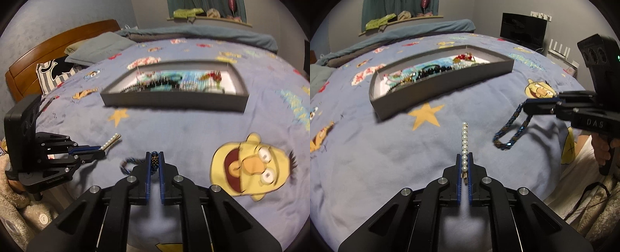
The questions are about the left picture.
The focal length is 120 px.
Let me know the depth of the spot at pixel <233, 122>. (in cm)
14.2

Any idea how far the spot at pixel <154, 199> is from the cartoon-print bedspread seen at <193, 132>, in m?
0.100

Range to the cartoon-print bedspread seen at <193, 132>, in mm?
155

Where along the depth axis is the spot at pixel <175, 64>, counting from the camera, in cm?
31.2

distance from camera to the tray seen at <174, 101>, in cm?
18.7

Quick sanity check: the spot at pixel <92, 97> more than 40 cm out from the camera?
no

